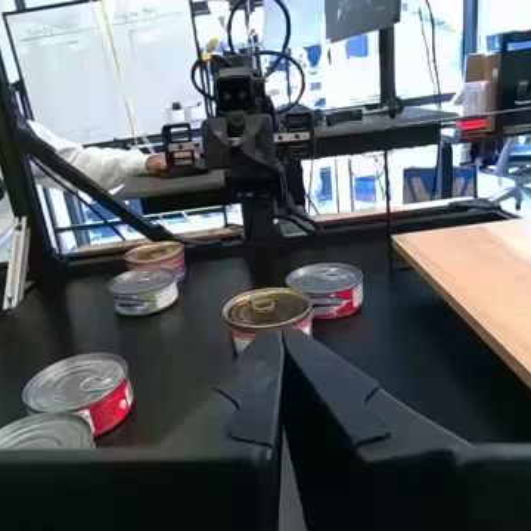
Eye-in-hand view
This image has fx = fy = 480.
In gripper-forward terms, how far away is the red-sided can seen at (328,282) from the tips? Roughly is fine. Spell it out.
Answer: forty centimetres
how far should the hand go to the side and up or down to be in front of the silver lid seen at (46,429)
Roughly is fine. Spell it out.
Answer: left: fifteen centimetres / down: eighteen centimetres
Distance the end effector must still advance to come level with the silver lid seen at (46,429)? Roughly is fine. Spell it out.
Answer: nineteen centimetres
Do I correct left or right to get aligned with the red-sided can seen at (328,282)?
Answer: right
